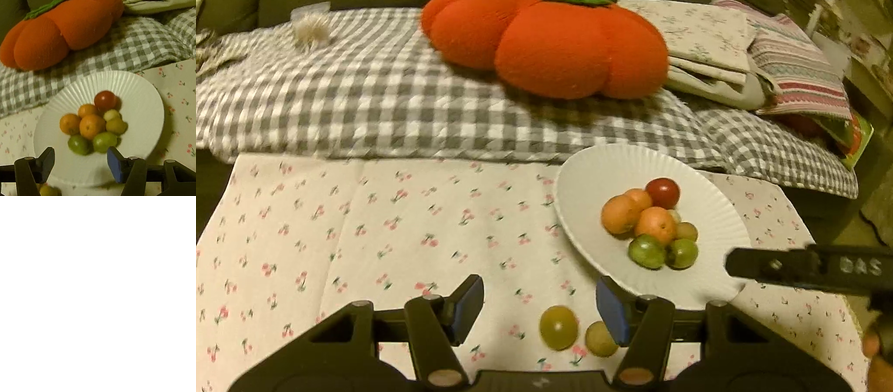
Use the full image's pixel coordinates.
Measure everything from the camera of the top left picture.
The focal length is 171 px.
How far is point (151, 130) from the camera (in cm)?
20.8
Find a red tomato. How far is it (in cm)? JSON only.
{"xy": [106, 99], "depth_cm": 27.0}
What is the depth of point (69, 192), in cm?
23.3
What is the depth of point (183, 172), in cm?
7.1
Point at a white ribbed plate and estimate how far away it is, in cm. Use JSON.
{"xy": [138, 93], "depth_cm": 26.2}
